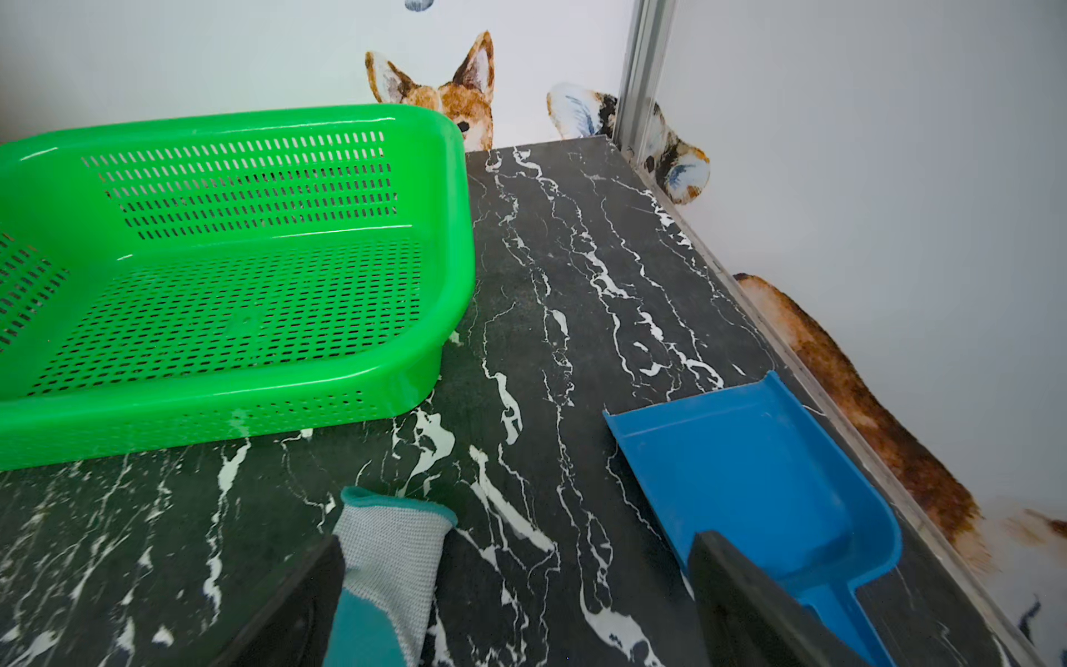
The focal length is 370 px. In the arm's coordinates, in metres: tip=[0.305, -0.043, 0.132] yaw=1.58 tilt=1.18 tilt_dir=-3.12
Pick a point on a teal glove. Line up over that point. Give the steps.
Teal glove: pixel (393, 554)
Where the gripper would land: (525, 618)
Gap right in the image ≈ -0.071 m
Gap up in the image ≈ 0.025 m
Image right, in the arm's axes = (cos(yaw), sin(yaw)) = (cos(1.58), sin(1.58)) = (-0.009, 1.000)
Image up, in the arm's axes = (-sin(yaw), cos(yaw)) = (-1.000, -0.009)
Move = gap right × image right + gap up × image up = -0.071 × (-0.009, 1.000) + 0.025 × (-1.000, -0.009) = (-0.024, -0.071) m
Target = tip + move = (0.305, -0.043) + (-0.024, -0.071) = (0.281, -0.114) m
Length of the move = √((-0.024)² + (-0.071)²) = 0.075 m
Lined up before moving (within 0.02 m)? 0.075 ≥ 0.02, so no
